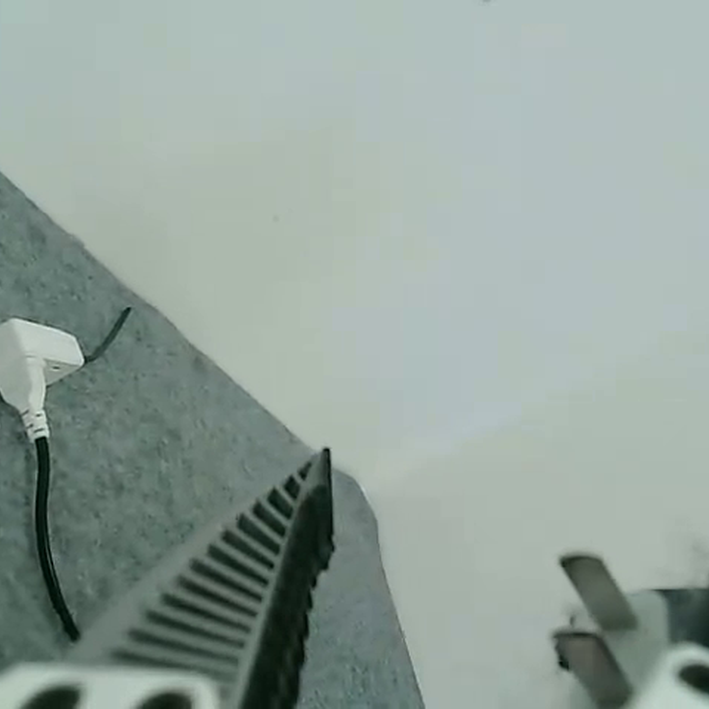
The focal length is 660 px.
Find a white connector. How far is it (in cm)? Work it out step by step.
Location: (24, 355)
Edges: (2, 395), (73, 337)
Span in the image = √((73 - 2)² + (395 - 337)²) = 92 px
Actual span ≈ 4.8 cm
Depth = focal length × actual span / span in the image = 660 × 4.8 / 92 = 34.4 cm
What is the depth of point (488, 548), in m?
0.740
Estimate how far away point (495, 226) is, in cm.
57.2
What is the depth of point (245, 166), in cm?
46.9
